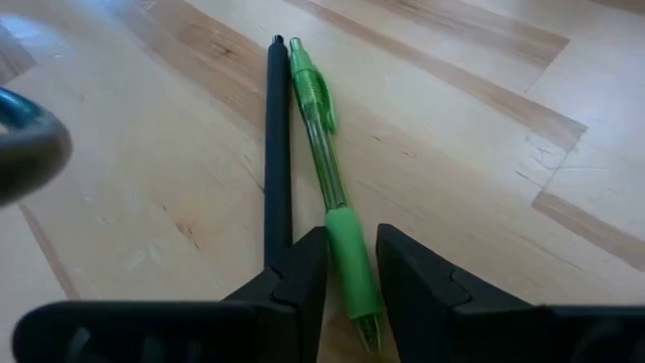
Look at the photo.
Report the horizontal and vertical correction that brings the gripper in line with the green pen. Tell me briefly.
Answer: 0.1 cm to the right and 0.8 cm down to line up with the green pen.
